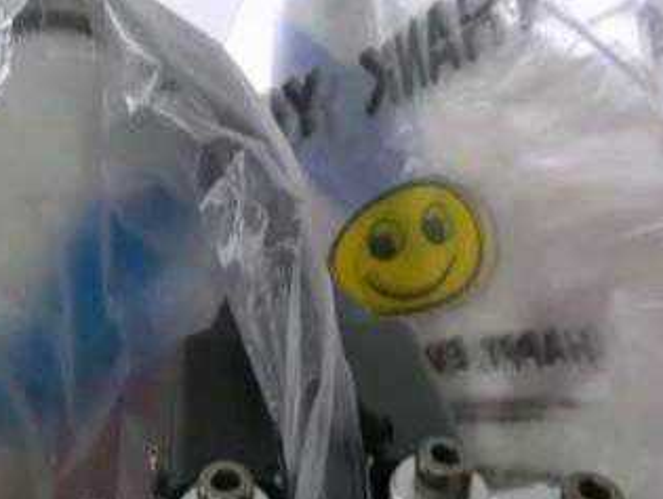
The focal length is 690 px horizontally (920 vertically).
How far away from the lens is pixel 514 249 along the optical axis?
1.323 feet

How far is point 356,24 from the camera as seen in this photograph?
0.459 meters

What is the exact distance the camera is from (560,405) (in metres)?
0.396

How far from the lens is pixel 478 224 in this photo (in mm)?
418

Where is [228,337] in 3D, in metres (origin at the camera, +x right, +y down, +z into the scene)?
(-0.018, 0.012, 0.118)

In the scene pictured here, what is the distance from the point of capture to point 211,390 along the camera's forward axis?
0.355ft

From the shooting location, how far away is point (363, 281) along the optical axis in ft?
1.505

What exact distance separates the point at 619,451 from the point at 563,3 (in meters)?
0.169

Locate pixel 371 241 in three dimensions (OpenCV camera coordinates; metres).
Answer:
(0.024, -0.004, 0.460)

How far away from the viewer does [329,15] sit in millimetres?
461

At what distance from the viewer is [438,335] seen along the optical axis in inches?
17.96

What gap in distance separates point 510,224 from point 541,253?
0.071 feet

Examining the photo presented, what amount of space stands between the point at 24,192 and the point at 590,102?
0.284m

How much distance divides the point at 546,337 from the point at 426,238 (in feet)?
0.288

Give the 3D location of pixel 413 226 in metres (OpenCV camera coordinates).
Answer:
(0.050, -0.010, 0.453)

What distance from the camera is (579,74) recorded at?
35.5cm
